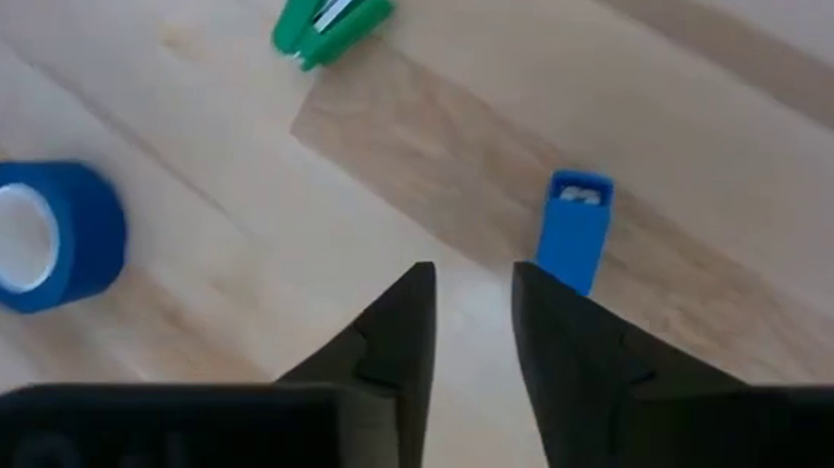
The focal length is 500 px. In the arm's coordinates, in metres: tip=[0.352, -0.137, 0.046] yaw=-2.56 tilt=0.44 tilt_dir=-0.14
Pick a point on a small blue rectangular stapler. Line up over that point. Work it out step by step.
Small blue rectangular stapler: at (579, 190)
Spot straight below the gripper: (521, 243)
Gap right in the picture ≈ 0.019 m
Gap up in the picture ≈ 0.018 m
Picture right, in the arm's axes = (cos(yaw), sin(yaw)) = (cos(-2.56), sin(-2.56)) = (-0.836, -0.549)
Picture up, in the arm's axes = (-sin(yaw), cos(yaw)) = (0.549, -0.836)
Move = gap right × picture right + gap up × picture up = 0.019 × (-0.836, -0.549) + 0.018 × (0.549, -0.836) = (-0.006, -0.025) m
Goal = tip + move = (0.352, -0.137) + (-0.006, -0.025) = (0.346, -0.162) m
Length of the move = √((-0.006)² + (-0.025)²) = 0.026 m
Already lined up (within 0.02 m)? 0.026 ≥ 0.02, so no
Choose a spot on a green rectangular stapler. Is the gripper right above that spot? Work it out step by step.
Green rectangular stapler: at (337, 8)
Spot straight below the gripper: (521, 243)
Gap right in the picture ≈ -0.056 m
Gap up in the picture ≈ 0.076 m
Picture right, in the arm's axes = (cos(yaw), sin(yaw)) = (cos(-2.56), sin(-2.56)) = (-0.836, -0.549)
Picture up, in the arm's axes = (-sin(yaw), cos(yaw)) = (0.549, -0.836)
Move = gap right × picture right + gap up × picture up = -0.056 × (-0.836, -0.549) + 0.076 × (0.549, -0.836) = (0.089, -0.033) m
Goal = tip + move = (0.352, -0.137) + (0.089, -0.033) = (0.441, -0.170) m
Length of the move = √(0.089² + (-0.033)²) = 0.095 m
Lined up (within 0.02 m)? 0.095 ≥ 0.02, so no
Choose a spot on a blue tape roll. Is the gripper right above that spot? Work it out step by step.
Blue tape roll: at (43, 205)
Spot straight below the gripper: (521, 243)
Gap right in the picture ≈ -0.179 m
Gap up in the picture ≈ 0.012 m
Picture right, in the arm's axes = (cos(yaw), sin(yaw)) = (cos(-2.56), sin(-2.56)) = (-0.836, -0.549)
Picture up, in the arm's axes = (-sin(yaw), cos(yaw)) = (0.549, -0.836)
Move = gap right × picture right + gap up × picture up = -0.179 × (-0.836, -0.549) + 0.012 × (0.549, -0.836) = (0.156, 0.088) m
Goal = tip + move = (0.352, -0.137) + (0.156, 0.088) = (0.508, -0.049) m
Length of the move = √(0.156² + 0.088²) = 0.179 m
Lined up (within 0.02 m)? 0.179 ≥ 0.02, so no
